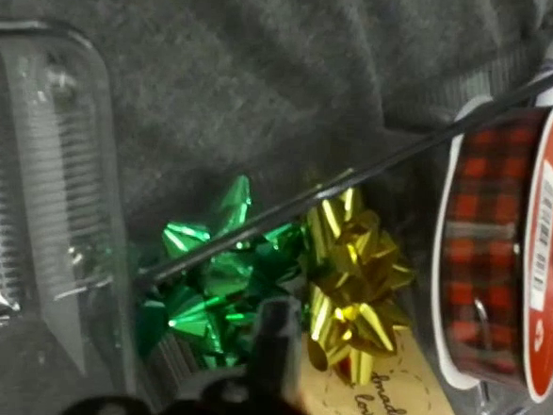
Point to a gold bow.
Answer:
356,280
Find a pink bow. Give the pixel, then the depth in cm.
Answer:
No pink bow in this image.
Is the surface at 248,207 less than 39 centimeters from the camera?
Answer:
Yes.
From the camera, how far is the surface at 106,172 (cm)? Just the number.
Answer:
20.9
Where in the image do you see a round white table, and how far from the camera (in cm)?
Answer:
Not in this picture.
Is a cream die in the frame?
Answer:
No.
